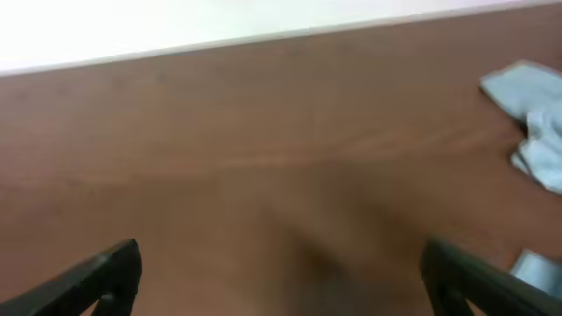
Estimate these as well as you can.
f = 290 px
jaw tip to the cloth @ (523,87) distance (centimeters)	42
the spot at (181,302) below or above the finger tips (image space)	below
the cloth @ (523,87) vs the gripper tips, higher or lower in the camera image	higher
